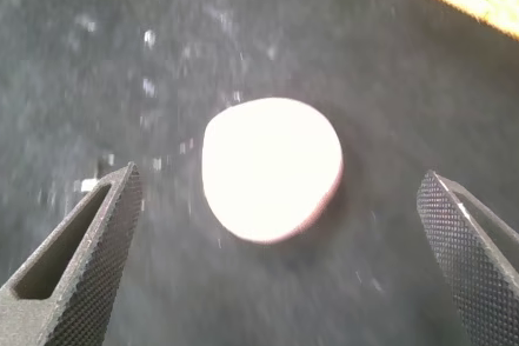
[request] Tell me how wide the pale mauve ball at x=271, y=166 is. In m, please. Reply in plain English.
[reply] Width-wise, the pale mauve ball at x=271, y=166 comes in at 0.065 meters.
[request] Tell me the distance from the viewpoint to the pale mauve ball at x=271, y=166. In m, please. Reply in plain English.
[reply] Looking through the camera, the pale mauve ball at x=271, y=166 is about 0.173 meters away.
